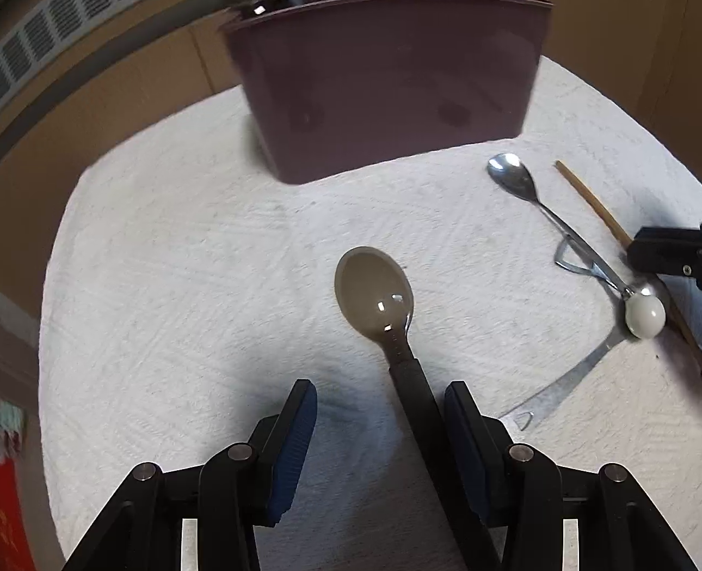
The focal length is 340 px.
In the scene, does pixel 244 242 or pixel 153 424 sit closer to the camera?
pixel 153 424

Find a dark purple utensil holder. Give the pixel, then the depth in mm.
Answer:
(388, 77), 149 mm

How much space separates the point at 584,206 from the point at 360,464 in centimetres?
18.6

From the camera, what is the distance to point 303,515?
104 mm

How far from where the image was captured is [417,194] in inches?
7.06

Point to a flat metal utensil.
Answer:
[556,394]

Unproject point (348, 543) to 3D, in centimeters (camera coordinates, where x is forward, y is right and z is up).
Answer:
(9.6, -0.3, -9.4)

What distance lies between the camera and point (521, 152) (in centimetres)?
19.2

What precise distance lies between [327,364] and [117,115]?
14.63 inches

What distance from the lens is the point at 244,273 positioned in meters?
0.166

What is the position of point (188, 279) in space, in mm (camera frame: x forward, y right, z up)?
(170, -90, 4)

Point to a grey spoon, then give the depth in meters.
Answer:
[374,292], 0.141 meters

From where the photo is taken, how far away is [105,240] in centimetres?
20.2

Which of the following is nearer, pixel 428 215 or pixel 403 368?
pixel 403 368

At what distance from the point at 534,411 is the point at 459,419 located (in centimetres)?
4.4

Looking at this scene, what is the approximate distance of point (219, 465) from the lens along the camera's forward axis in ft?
0.234

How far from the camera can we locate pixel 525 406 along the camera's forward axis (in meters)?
0.114

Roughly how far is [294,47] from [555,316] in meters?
0.172

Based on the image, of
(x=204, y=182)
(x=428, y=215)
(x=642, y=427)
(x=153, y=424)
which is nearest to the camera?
(x=642, y=427)

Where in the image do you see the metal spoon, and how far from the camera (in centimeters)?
(513,176), 17.8 centimeters

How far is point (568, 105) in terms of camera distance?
0.224 m
